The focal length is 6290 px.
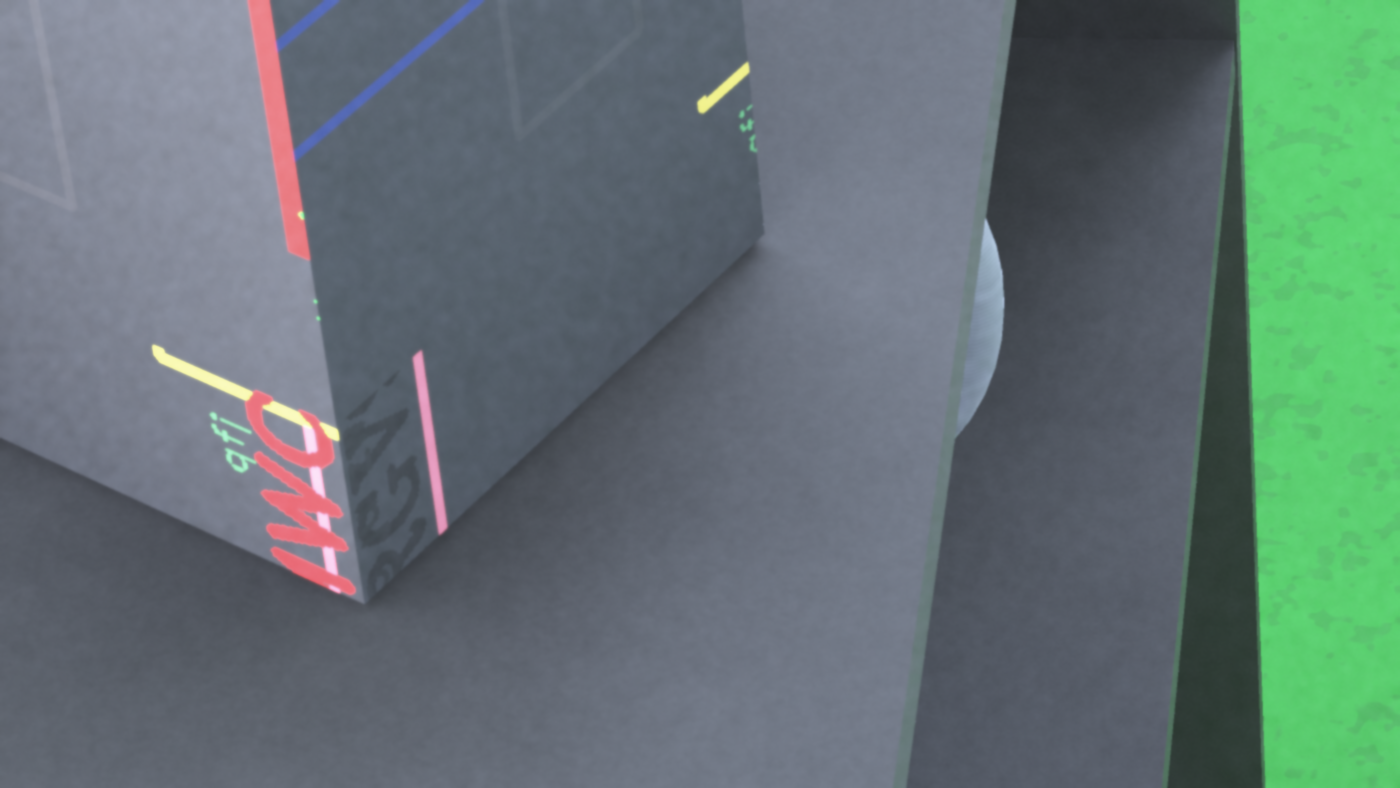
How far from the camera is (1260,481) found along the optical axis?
4.218 ft

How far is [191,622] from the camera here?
582 mm

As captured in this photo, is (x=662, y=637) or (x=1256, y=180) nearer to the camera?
(x=662, y=637)

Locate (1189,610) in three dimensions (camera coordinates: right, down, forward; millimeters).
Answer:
(85, 38, 1093)

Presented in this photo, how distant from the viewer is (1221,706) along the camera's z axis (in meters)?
1.108

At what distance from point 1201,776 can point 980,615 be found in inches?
8.48

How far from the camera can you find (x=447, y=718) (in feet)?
1.868

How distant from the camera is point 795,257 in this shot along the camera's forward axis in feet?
2.018

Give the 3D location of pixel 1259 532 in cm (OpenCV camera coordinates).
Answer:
(11.3, 2.8, 127.4)

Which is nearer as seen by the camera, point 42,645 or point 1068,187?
point 42,645

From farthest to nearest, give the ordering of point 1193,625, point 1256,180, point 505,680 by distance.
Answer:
1. point 1256,180
2. point 1193,625
3. point 505,680

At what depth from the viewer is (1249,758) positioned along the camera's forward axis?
3.658 ft

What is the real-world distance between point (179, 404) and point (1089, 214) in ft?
1.362

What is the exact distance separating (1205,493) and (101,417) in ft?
1.660

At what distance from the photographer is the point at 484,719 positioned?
56.9 centimetres

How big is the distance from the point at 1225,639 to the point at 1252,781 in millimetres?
35

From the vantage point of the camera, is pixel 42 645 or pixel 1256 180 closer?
pixel 42 645

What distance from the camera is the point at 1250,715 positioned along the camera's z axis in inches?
43.63

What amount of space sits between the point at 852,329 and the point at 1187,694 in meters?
0.509

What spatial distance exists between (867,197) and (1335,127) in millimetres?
761

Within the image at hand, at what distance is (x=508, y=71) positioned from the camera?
1.869 feet

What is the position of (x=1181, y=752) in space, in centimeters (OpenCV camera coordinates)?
(8.5, 6.4, 111.6)

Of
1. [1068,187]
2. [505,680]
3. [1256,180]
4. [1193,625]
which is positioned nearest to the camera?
[505,680]
